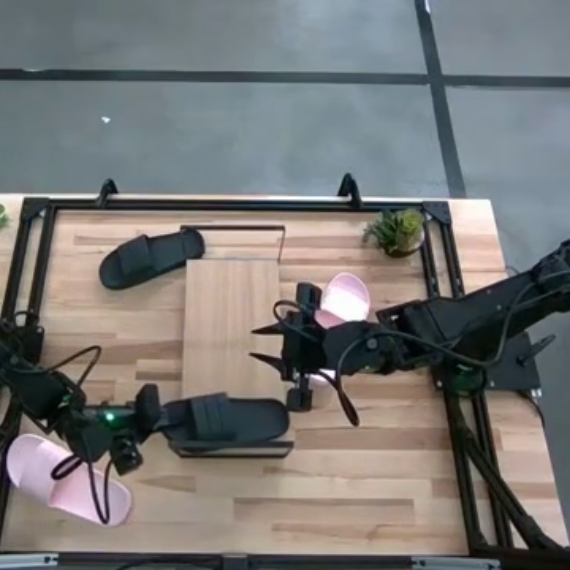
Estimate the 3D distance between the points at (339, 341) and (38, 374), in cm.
45.1
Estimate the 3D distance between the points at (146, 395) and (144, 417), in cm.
3.5
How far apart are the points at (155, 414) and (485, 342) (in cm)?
57.2
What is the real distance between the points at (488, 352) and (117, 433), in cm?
64.2
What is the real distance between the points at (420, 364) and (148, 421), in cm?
41.3
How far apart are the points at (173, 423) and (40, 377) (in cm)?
24.5
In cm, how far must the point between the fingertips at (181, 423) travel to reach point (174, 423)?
2.0
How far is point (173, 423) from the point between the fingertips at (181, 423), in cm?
2.4
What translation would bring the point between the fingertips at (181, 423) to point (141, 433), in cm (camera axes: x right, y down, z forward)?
-6.6, 0.9, -2.9
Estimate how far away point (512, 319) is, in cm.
80.4
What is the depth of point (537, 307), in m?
0.754
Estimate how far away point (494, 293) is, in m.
0.635
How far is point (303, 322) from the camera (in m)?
0.712
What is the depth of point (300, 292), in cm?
70.8
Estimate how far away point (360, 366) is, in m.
0.578
